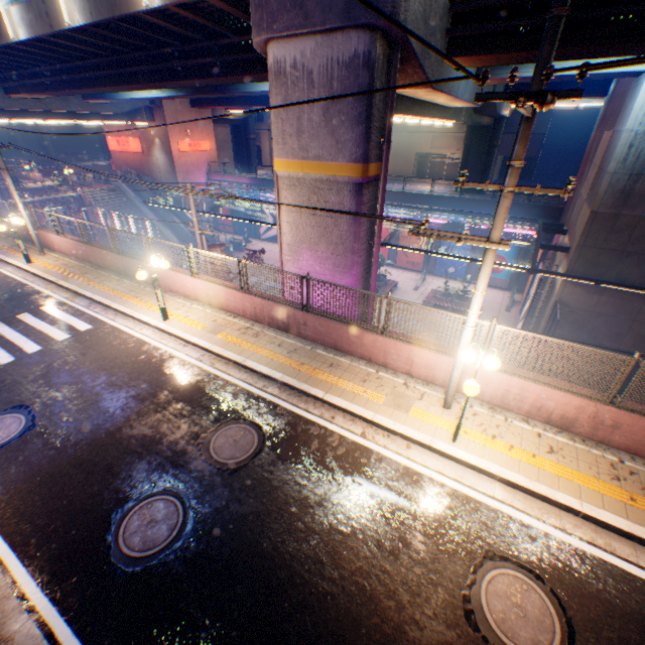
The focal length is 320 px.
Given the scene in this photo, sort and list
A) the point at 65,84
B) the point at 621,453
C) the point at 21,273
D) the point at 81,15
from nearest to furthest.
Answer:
the point at 621,453 → the point at 81,15 → the point at 21,273 → the point at 65,84

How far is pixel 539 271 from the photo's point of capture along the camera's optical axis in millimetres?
14531

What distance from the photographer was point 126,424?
771 cm

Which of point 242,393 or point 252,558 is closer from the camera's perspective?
point 252,558

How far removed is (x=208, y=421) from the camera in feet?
25.7

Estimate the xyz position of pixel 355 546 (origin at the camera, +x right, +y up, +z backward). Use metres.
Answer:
(0.56, -3.82, -5.50)

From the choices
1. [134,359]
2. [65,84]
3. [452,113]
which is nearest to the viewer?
[134,359]

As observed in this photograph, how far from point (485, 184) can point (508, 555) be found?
250 inches

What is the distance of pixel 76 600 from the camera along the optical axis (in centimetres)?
484

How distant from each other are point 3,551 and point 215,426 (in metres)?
3.84

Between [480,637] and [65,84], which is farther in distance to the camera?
[65,84]

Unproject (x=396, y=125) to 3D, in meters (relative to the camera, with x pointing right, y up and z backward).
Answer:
(10.45, 27.80, -45.50)

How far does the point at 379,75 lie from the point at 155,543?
11.0 meters

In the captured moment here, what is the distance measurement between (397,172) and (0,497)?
52.2 metres

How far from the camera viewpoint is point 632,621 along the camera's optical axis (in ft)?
15.4

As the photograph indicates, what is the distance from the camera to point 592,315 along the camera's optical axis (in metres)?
15.6

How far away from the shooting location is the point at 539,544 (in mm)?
5559

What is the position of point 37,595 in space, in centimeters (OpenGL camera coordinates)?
(-431, -413, -489)

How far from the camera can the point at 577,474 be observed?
21.3 ft

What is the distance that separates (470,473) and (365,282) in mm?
6628

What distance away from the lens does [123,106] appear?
3083cm

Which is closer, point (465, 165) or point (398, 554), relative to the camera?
point (398, 554)

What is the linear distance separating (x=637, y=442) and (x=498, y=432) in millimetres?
2610
